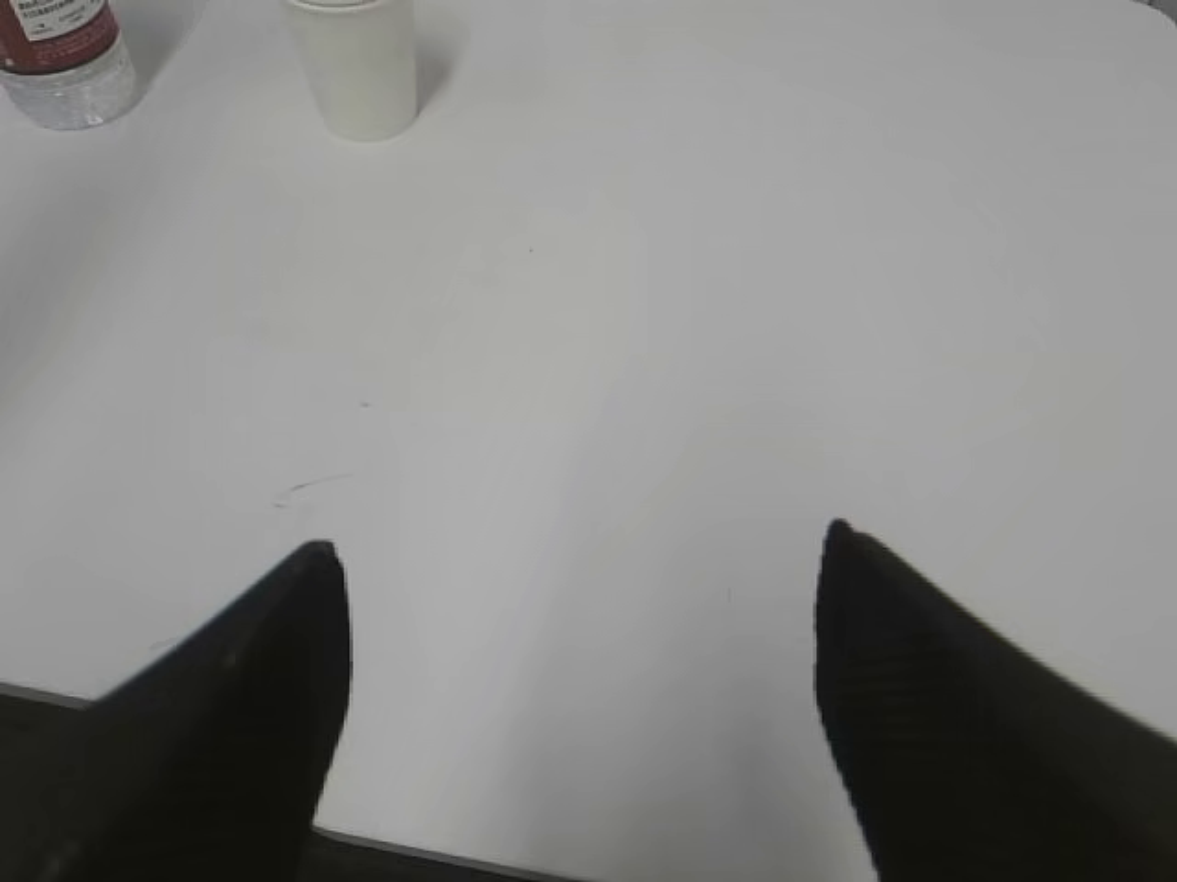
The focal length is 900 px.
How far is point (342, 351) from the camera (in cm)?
41.0
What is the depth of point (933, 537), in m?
0.370
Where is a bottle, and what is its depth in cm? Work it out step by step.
Location: (357, 50)
Edge pixels: (306, 70), (414, 70)
Span in the image = 414 - 306 = 108 px
True span ≈ 5.4 cm
Depth = focal length · true span / span in the image = 900 · 5.4 / 108 = 45.0 cm
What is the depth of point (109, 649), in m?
0.327
